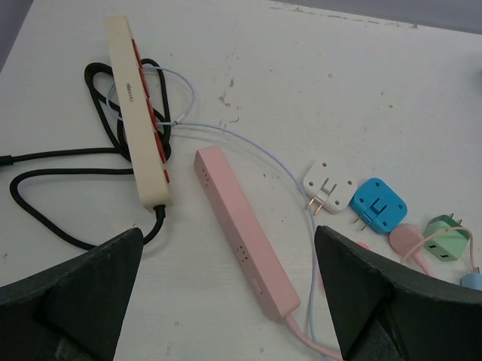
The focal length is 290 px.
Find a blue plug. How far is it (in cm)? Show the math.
Pixel: (377, 204)
Endpoints: (357, 189), (395, 227)
Size in the image = √((395 - 357)² + (227 - 189)²) = 54 px
Actual size ≈ 6.5 cm
Distance from the camera = focal length · actual size / size in the image = 290 · 6.5 / 54 = 34.9 cm
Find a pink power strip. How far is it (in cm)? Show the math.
Pixel: (279, 298)
Endpoints: (203, 149), (286, 315)
Size in the image = √((286 - 203)² + (315 - 149)²) = 186 px
Actual size ≈ 19.7 cm
Distance from the camera = focal length · actual size / size in the image = 290 · 19.7 / 186 = 30.7 cm
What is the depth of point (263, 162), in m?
0.390
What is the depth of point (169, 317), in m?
0.303
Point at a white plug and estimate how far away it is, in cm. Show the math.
Pixel: (330, 187)
Endpoints: (309, 169), (345, 207)
Size in the image = √((345 - 309)² + (207 - 169)²) = 52 px
Actual size ≈ 6.5 cm
Distance from the camera = focal length · actual size / size in the image = 290 · 6.5 / 52 = 36.2 cm
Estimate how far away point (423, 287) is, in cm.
7.4
